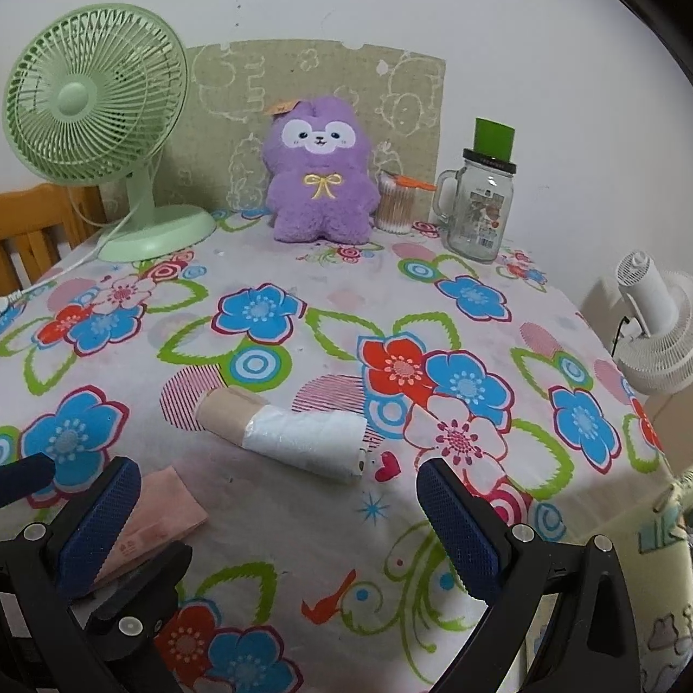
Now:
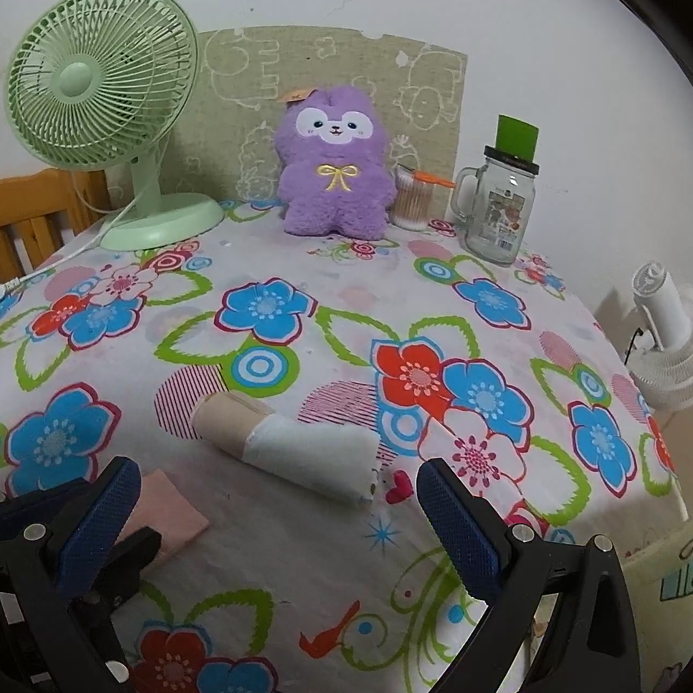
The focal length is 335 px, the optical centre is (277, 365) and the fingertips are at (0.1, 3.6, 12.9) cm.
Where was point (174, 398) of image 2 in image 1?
[178, 395]
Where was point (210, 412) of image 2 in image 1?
[211, 406]
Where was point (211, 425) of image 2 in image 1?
[213, 418]
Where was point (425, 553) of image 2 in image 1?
[415, 525]
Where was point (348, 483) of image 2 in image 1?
[339, 463]
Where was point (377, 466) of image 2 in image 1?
[365, 447]
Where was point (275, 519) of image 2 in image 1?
[275, 499]
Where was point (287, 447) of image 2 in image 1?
[284, 435]
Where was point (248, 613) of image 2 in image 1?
[253, 584]
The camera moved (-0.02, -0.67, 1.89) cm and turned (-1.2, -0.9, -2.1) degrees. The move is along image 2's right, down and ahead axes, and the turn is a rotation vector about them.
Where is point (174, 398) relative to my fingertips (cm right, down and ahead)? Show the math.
In image 1: (178, 395)
Lens distortion: small
Without the rotation = (178, 395) rotated by (1.2, 0.9, 2.1) degrees = (183, 384)
Parallax in y = 384 - 398 = -14 px
Pixels from centre = 384 - 365 = 19 px
Depth = (focal length · move down - pixels from centre · move ahead) / parallax = (335 · (-0.67) - 19 · 1.89) / (-14) = (-224.45 - 35.91) / (-14) = -260.36 / (-14) = 18.6 cm
Right of the camera ≈ -6.0 cm
Down from the camera ≈ 1.9 cm
From the fingertips = (right, down, depth) - fingertips = (-6.0, 1.9, 18.6) - (0.1, 3.6, 12.9) = (-6.1, -1.7, 5.7) cm
Between the fingers? no
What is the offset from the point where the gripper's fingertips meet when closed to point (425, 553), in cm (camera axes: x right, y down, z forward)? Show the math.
In image 1: (415, 525)
Lens distortion: too large to triangulate
Estimated depth ≈ 12.5 cm
Right of the camera ≈ 6.8 cm
Down from the camera ≈ 8.6 cm
From the fingertips = (right, down, depth) - fingertips = (6.8, 8.6, 12.5) - (0.1, 3.6, 12.9) = (6.7, 5.0, -0.4) cm
Between the fingers? no
